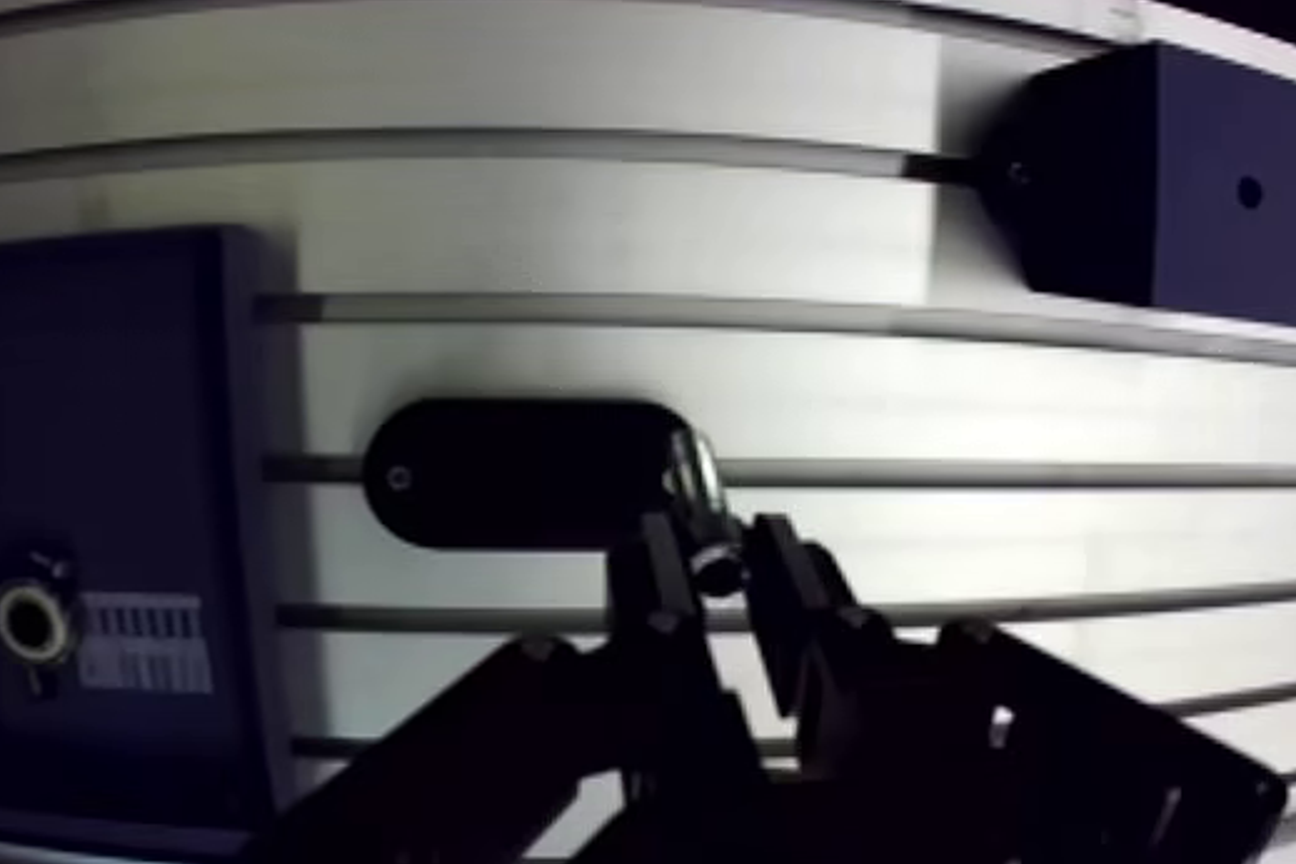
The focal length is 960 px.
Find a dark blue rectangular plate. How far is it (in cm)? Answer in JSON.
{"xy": [81, 523], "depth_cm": 28.9}
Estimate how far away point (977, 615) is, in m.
0.315
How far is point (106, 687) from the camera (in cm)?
30.2
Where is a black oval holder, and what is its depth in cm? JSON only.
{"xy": [503, 468], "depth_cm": 28.0}
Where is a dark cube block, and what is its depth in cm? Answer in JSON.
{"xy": [1167, 181], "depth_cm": 20.8}
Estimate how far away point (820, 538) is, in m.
0.301
